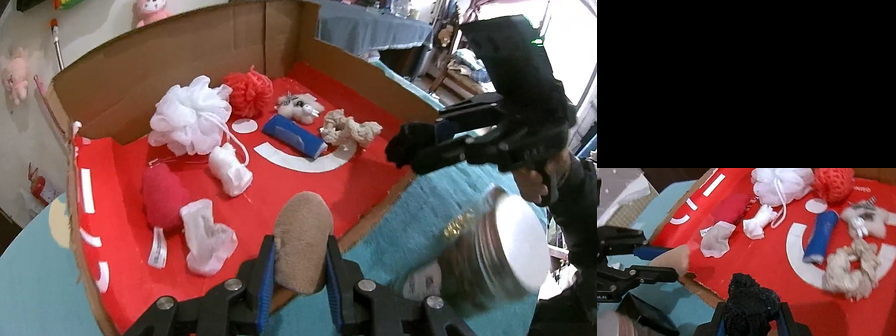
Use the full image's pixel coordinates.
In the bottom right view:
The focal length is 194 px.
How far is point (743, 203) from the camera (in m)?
0.300
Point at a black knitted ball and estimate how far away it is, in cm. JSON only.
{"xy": [750, 311], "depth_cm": 9.5}
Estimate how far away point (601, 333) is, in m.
0.098
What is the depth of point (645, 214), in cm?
58.7
